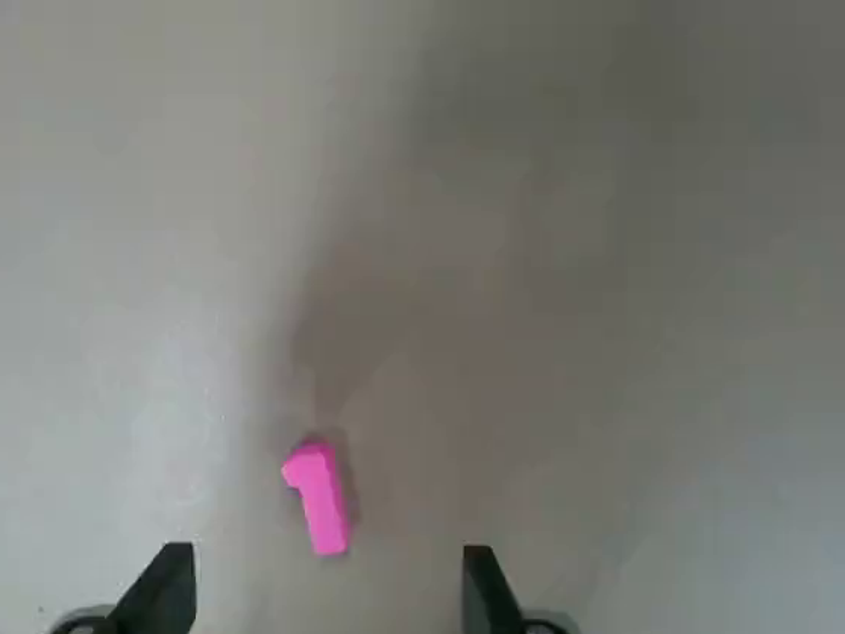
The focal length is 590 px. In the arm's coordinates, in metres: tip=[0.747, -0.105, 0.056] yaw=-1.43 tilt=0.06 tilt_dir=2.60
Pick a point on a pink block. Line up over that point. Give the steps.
Pink block: pixel (310, 470)
Going straight down, the gripper lands at: (347, 487)
Error right in the picture ≈ -0.012 m
Error up in the picture ≈ 0.010 m
Picture right, in the arm's axes = (cos(yaw), sin(yaw)) = (cos(-1.43), sin(-1.43)) = (0.140, -0.990)
Picture up, in the arm's axes = (-sin(yaw), cos(yaw)) = (0.990, 0.140)
Move = error right · picture right + error up · picture up = -0.012 · (0.140, -0.990) + 0.010 · (0.990, 0.140) = (0.008, 0.013) m
Goal = tip + move = (0.747, -0.105) + (0.008, 0.013) = (0.755, -0.092) m
Length of the move = √(0.008² + 0.013²) = 0.015 m
Already lined up (within 0.02 m)? 0.015 < 0.02, so yes
